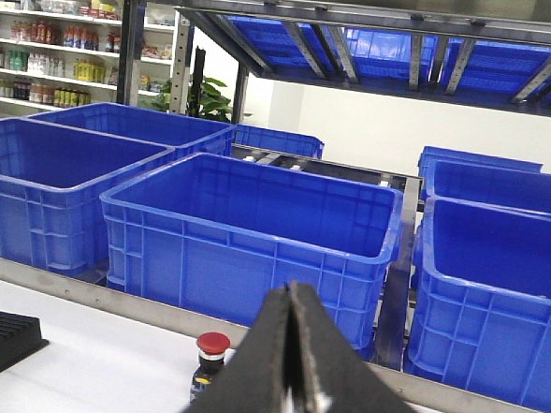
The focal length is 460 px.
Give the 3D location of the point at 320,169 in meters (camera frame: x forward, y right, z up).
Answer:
(1.589, 0.156, 0.130)

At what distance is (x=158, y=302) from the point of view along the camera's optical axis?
27.42 inches

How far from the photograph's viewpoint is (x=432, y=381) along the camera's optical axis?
60.0 centimetres

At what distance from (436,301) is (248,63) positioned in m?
2.051

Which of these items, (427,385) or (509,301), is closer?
(509,301)

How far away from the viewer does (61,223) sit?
0.719 m

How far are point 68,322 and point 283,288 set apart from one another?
66.2 cm

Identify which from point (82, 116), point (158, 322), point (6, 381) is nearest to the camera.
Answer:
point (6, 381)

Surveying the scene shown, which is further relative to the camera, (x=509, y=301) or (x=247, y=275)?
(x=247, y=275)

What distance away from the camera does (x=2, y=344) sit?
0.555 metres

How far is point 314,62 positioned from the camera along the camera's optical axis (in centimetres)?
219.3

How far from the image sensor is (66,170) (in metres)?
1.079

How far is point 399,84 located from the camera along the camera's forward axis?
2391 millimetres

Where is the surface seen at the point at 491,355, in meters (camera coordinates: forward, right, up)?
(0.573, 0.266, -0.183)

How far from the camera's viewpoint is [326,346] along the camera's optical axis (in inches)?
3.32

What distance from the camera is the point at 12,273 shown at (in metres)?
0.769

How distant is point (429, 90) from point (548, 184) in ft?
4.584

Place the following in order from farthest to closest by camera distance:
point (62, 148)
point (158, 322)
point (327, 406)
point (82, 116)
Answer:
1. point (82, 116)
2. point (62, 148)
3. point (158, 322)
4. point (327, 406)

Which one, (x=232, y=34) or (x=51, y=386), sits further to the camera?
(x=232, y=34)

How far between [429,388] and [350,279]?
17.3 cm

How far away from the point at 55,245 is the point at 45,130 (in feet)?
1.467

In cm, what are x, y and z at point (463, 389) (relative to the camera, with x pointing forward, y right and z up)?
(59.8, 24.1, -23.3)

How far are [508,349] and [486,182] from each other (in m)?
0.629
